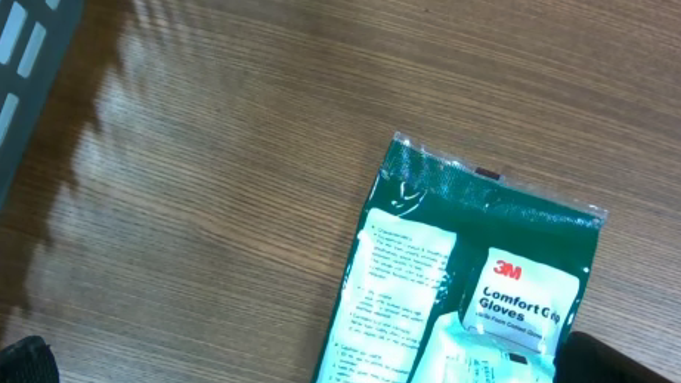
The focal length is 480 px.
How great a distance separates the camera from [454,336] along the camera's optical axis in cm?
27.0

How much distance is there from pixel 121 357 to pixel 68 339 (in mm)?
32

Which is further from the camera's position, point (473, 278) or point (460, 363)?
point (473, 278)

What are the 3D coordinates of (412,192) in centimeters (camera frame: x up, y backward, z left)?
(-0.1, -27.9, -4.1)

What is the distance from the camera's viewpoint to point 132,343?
0.871 ft

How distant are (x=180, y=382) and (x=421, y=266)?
0.152 meters

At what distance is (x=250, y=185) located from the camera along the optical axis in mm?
278

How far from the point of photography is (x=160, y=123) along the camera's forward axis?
0.275 m

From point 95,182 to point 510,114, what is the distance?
0.250m

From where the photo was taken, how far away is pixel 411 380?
0.268 m

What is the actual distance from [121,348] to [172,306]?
0.037 metres

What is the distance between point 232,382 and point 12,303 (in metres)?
0.134

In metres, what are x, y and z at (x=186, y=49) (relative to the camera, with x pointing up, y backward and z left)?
(0.084, -0.279, 0.091)

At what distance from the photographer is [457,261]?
0.904 ft

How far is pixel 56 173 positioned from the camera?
266mm

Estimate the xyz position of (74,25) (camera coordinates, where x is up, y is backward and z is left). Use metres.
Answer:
(0.095, -0.265, 0.153)

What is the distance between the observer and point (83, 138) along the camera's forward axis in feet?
0.883

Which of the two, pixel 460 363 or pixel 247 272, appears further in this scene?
pixel 247 272

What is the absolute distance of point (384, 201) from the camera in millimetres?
277

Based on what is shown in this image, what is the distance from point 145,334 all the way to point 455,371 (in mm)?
171

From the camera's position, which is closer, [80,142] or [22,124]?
[22,124]
